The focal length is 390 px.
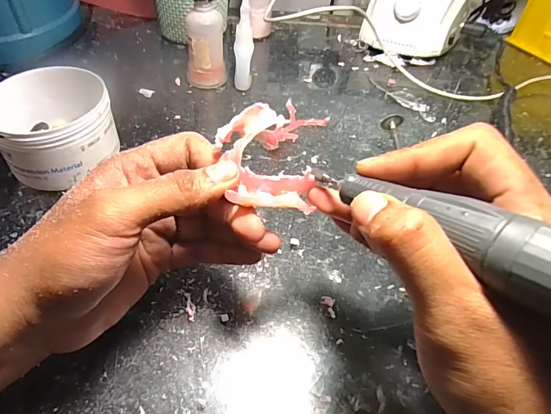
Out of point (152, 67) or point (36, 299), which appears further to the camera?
point (152, 67)

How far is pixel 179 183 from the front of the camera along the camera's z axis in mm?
184

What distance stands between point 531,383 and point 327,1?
0.56 metres

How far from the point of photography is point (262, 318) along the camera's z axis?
0.816 ft

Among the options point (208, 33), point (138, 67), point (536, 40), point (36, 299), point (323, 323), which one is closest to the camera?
point (36, 299)

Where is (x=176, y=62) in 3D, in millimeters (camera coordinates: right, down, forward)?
(-116, -168, 446)

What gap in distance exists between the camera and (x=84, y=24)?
0.49m

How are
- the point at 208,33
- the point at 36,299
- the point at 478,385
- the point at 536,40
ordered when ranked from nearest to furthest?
the point at 478,385 → the point at 36,299 → the point at 208,33 → the point at 536,40

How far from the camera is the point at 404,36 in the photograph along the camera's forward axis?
464mm

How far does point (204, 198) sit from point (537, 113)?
0.39 meters

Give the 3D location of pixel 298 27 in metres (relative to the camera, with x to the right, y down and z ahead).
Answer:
(0.030, -0.242, 0.532)

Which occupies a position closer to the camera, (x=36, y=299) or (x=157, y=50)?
(x=36, y=299)

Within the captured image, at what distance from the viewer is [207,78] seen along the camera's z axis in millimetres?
409

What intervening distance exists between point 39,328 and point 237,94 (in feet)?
1.01

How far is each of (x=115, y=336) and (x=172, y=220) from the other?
0.08 m

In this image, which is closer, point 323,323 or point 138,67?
point 323,323

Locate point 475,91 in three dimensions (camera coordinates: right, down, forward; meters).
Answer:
(0.212, -0.124, 0.443)

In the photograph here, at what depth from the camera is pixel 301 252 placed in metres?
0.28

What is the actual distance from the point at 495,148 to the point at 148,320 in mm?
204

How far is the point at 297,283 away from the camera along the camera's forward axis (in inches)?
10.51

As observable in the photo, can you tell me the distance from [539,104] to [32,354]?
19.74 inches

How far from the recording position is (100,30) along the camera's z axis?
493 mm

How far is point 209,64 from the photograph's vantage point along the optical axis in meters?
0.40
